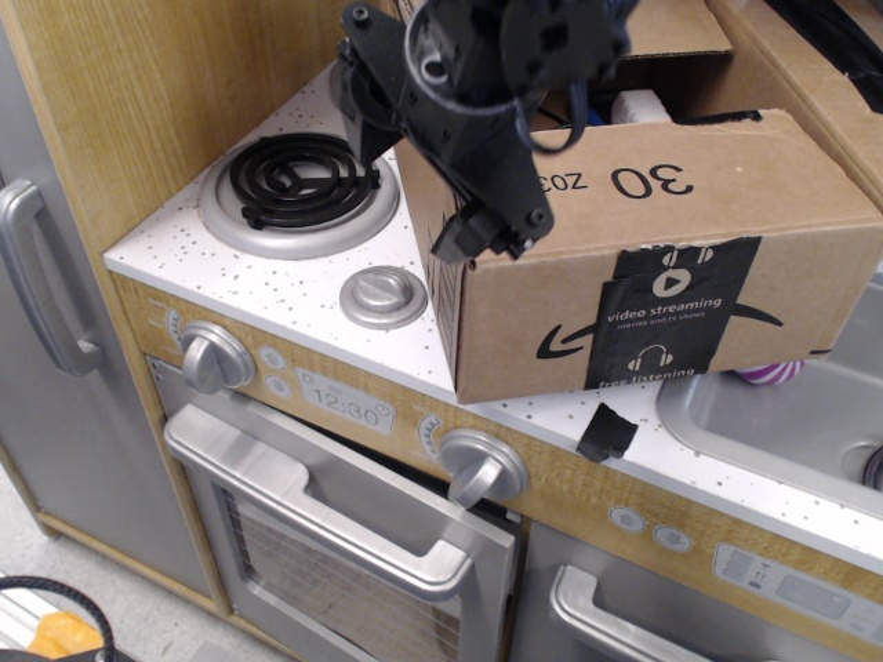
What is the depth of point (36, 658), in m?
0.26
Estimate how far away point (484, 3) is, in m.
0.18
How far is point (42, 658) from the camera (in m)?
0.26
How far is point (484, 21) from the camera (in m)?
0.19
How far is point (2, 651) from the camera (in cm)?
26.0
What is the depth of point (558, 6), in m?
0.18
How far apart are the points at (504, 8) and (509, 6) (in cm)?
0.2
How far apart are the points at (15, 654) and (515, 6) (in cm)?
23.9
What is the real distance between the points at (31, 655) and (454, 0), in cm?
23.0
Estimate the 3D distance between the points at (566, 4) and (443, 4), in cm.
2.6
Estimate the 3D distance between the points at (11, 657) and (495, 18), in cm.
23.5
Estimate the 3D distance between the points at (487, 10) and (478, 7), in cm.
0.4
